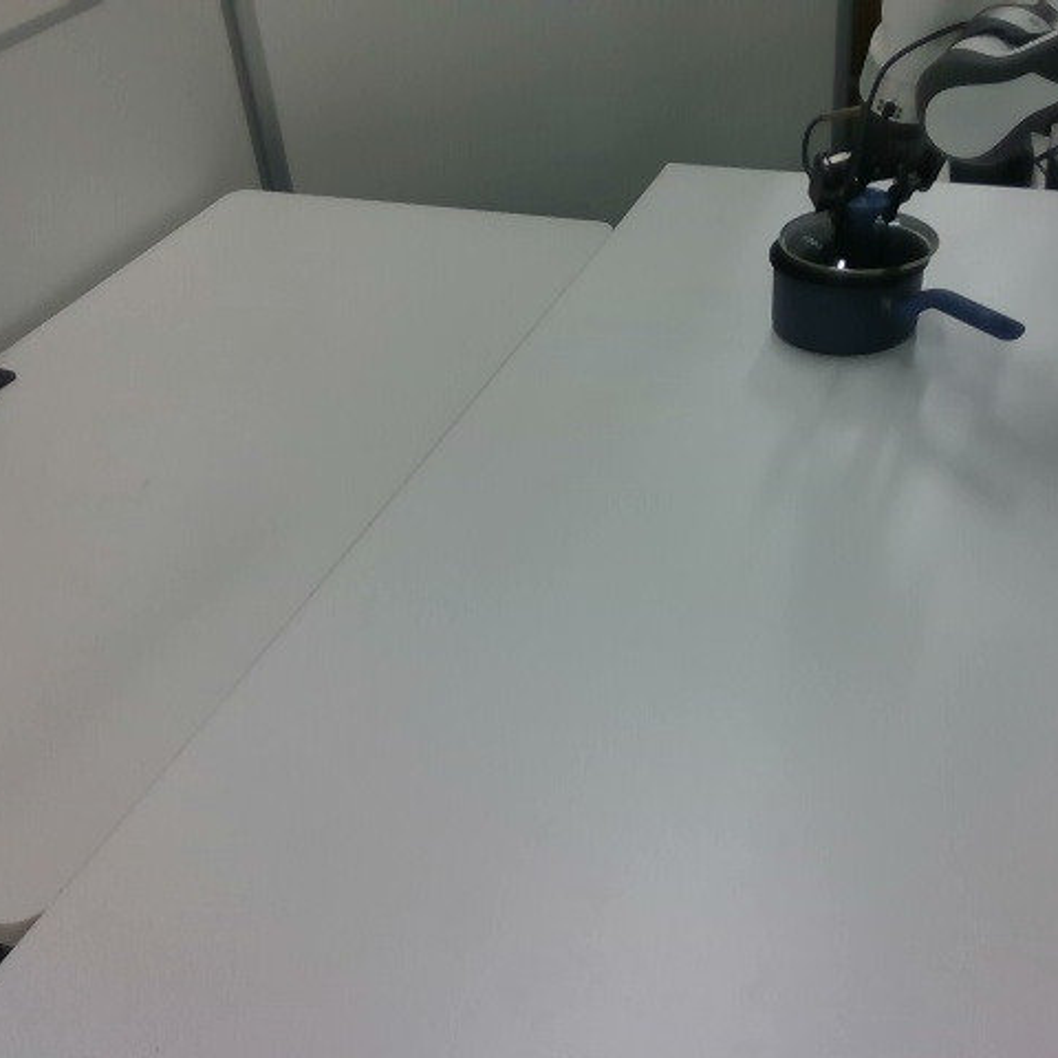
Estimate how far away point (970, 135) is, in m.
1.134
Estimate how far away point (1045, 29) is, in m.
1.145
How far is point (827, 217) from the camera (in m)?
1.442
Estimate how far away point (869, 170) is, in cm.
136.6
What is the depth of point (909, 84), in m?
1.242
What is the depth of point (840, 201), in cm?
140.3
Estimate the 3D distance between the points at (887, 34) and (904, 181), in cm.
20.3
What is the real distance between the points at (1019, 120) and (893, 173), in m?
0.280
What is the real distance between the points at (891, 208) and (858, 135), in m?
0.135
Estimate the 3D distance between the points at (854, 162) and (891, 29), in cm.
16.7
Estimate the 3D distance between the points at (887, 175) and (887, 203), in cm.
7.1
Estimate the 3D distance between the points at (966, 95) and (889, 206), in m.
0.335
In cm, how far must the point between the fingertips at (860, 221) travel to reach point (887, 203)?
3.3
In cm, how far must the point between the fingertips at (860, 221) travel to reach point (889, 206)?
3.4
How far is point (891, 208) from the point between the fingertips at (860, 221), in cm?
3.5
